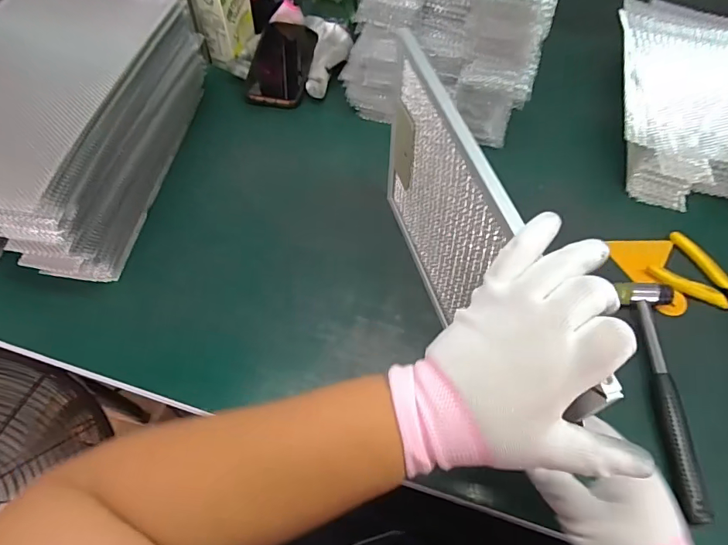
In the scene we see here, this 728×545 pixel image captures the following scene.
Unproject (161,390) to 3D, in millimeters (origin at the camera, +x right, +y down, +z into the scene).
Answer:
(-192, 113, 421)

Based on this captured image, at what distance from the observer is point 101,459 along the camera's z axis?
0.808ft

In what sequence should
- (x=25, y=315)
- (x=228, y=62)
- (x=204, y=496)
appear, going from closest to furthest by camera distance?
(x=204, y=496)
(x=25, y=315)
(x=228, y=62)

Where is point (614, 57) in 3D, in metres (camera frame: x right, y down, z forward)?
(0.341, -0.288, 0.656)

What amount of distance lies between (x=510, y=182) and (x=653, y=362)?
0.972 ft

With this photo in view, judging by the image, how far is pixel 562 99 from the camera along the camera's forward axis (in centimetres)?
65.8

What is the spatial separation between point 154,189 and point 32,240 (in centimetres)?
15.5

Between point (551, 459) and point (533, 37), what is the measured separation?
46.1cm

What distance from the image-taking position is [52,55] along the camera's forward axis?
670mm

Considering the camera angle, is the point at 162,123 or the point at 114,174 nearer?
the point at 114,174

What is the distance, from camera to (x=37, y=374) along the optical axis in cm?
76.9

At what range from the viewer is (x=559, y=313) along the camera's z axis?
0.24 meters

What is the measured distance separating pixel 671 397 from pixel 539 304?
0.940 feet

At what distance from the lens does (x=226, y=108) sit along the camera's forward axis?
665 millimetres

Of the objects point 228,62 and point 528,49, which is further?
point 228,62

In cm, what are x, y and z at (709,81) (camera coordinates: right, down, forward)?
(44.8, -24.4, 62.4)

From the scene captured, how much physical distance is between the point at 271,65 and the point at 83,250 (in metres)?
0.51

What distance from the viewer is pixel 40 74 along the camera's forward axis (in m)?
0.65

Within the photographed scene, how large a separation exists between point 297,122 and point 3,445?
66.0 centimetres

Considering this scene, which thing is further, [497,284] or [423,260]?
[423,260]

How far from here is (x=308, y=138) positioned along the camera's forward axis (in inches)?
26.33

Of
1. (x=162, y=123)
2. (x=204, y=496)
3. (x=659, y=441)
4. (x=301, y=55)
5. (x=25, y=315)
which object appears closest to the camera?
(x=204, y=496)

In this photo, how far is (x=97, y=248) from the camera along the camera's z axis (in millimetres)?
479
